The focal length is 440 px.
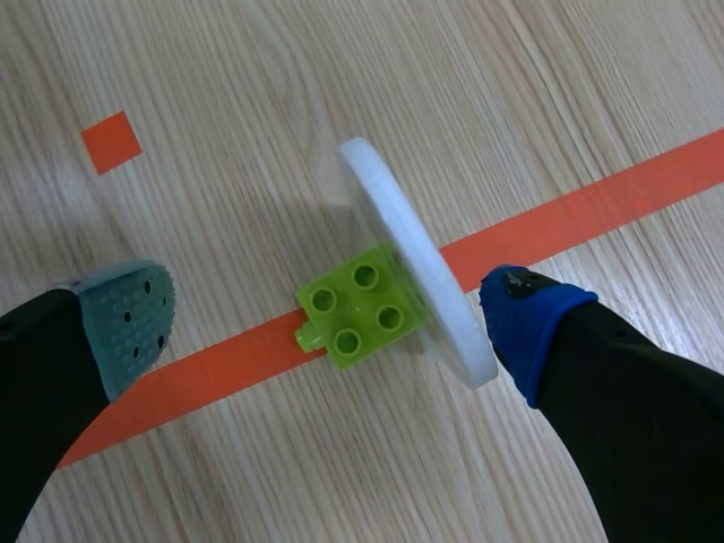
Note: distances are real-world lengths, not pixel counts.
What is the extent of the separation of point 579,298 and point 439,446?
0.103m

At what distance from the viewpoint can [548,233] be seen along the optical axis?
17.9 centimetres

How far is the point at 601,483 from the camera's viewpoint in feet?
0.269

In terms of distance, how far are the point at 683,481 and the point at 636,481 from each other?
11mm

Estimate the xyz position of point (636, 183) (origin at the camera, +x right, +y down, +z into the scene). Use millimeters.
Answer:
(110, -35, 181)

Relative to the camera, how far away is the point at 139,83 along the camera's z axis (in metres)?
0.186

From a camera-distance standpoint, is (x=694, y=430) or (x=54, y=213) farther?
(x=54, y=213)

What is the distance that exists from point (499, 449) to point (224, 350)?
0.115 metres

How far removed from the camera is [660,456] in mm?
68

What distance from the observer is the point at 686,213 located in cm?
18.0

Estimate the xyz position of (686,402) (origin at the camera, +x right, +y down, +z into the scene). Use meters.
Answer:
(0.046, 0.019, 0.063)

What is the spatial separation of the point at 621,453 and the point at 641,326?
119 millimetres

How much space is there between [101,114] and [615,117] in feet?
0.712

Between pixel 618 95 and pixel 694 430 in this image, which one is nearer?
pixel 694 430

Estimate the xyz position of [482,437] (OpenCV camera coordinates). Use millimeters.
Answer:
(44, 65, 171)

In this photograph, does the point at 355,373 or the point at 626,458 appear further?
the point at 355,373

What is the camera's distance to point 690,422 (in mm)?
62

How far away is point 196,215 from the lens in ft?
0.592

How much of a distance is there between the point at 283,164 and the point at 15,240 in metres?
0.115

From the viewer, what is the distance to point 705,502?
60mm

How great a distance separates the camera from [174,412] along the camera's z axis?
0.173 meters
